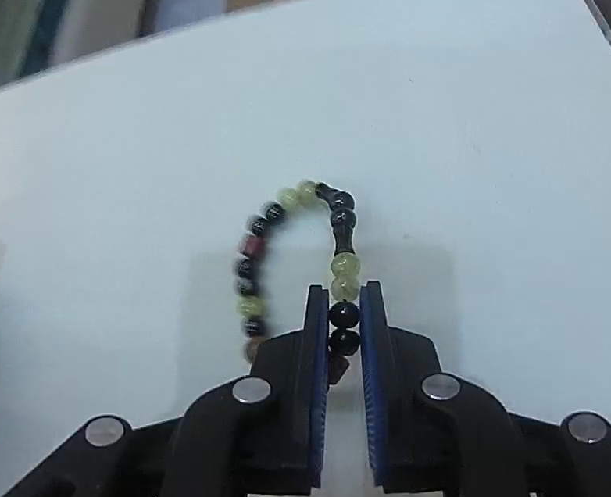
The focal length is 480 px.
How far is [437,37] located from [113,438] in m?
0.185

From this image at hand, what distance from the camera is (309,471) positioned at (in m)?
0.072

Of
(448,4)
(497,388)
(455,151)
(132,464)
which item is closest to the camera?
(132,464)

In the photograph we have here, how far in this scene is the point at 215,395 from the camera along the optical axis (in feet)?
0.271

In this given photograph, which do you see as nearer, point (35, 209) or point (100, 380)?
point (100, 380)

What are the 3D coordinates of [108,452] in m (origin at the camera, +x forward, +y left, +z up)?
(0.069, 0.032, -0.034)

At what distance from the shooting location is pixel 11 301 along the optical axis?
189 millimetres

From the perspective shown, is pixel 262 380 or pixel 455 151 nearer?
pixel 262 380

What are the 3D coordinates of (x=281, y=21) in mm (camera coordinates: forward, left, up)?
(204, 12, 104)

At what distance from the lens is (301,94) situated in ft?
0.617

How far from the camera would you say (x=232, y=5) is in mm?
834

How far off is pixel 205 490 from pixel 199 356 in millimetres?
105

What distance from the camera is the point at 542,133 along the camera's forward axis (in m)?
0.159

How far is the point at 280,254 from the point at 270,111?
0.061 meters

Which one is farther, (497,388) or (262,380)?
(497,388)

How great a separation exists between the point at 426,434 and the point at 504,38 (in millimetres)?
166

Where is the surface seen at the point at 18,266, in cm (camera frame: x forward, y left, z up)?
(19.3, 13.2, -1.3)

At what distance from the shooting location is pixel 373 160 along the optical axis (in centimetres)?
17.2

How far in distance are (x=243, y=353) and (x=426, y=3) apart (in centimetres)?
16.5

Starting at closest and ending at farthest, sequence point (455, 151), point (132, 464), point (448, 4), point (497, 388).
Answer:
point (132, 464), point (497, 388), point (455, 151), point (448, 4)

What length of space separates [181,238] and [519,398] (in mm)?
132

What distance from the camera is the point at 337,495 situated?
0.458 feet

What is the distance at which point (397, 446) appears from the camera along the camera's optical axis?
0.246ft
